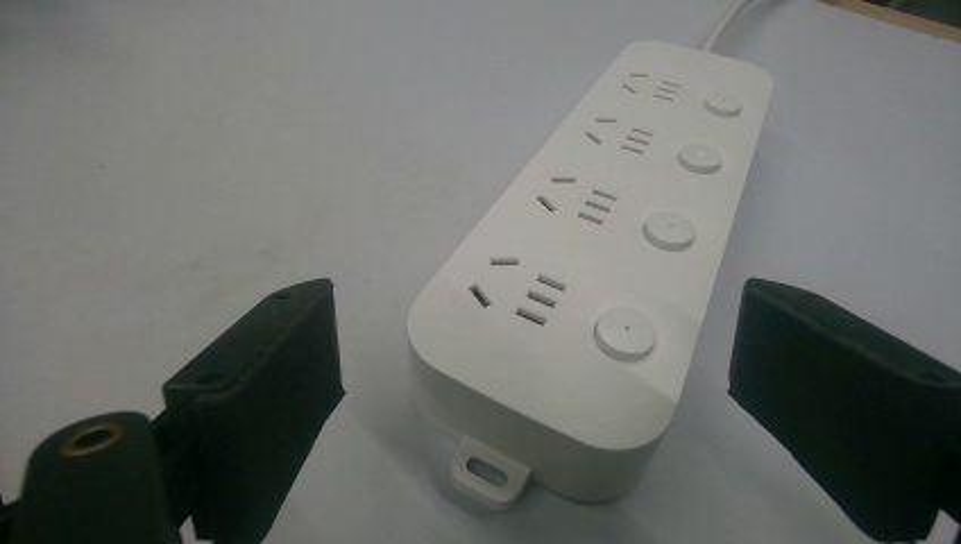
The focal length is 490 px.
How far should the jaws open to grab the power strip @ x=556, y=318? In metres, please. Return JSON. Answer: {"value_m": 0.065}
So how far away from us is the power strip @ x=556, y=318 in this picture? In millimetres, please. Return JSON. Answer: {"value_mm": 122}
